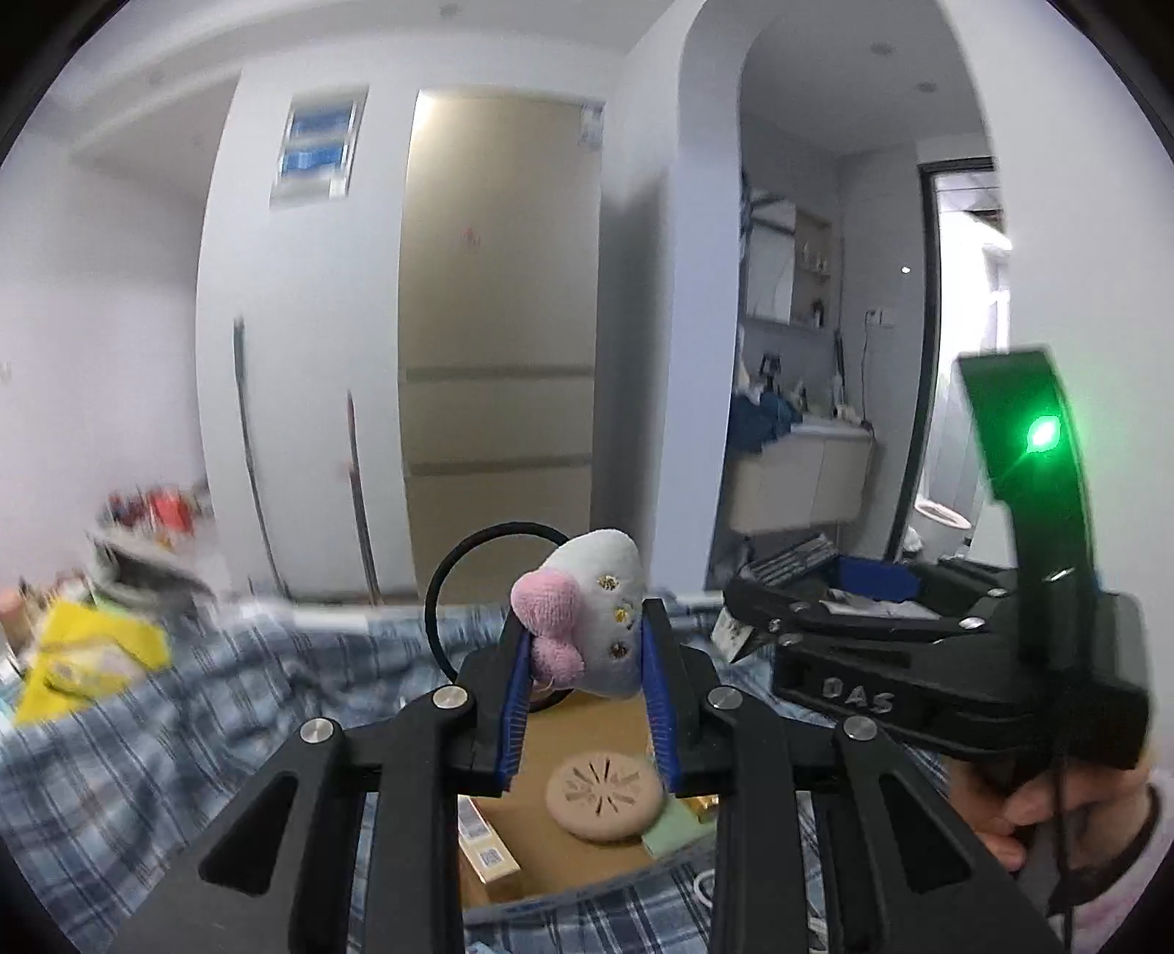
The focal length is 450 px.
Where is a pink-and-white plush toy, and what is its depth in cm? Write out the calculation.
Position in the image: (580, 604)
Edge pixels: (513, 608), (641, 614)
Span in pixels = sqrt((641 - 513)^2 + (614 - 608)^2) = 128 px
True span ≈ 3.3 cm
Distance from the camera = focal length * true span / span in pixels = 450 * 3.3 / 128 = 11.6 cm
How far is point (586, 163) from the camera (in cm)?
97.7
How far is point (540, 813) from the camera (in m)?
0.261
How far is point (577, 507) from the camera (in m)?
1.295
